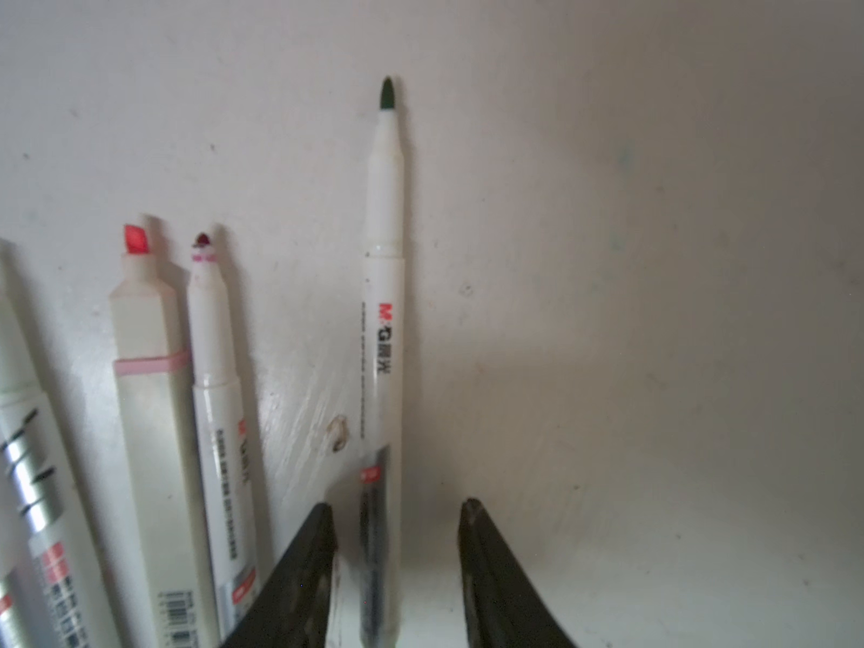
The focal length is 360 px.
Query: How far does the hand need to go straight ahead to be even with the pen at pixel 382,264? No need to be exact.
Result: approx. 2 centimetres
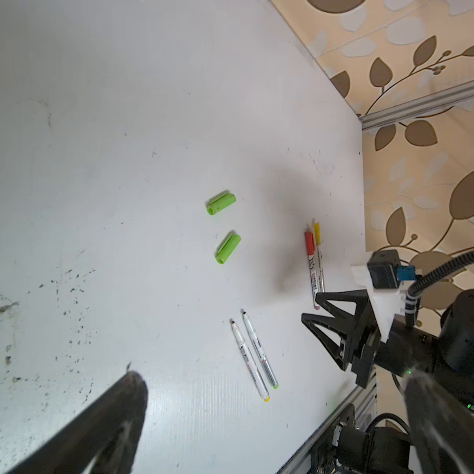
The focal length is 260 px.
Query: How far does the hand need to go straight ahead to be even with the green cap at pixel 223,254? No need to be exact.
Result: approx. 21 centimetres
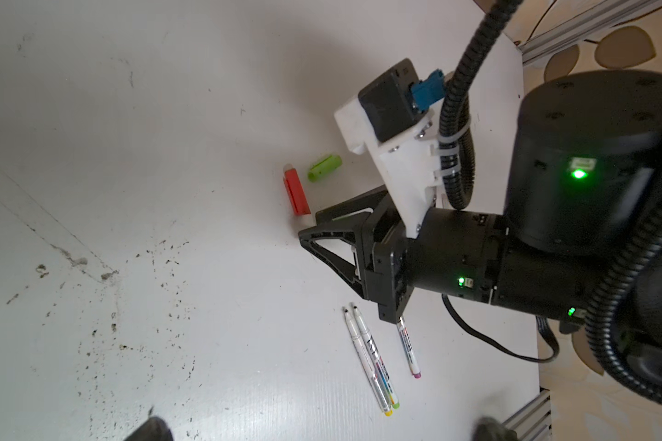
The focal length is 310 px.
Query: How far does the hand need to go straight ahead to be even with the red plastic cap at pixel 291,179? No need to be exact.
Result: approx. 22 centimetres
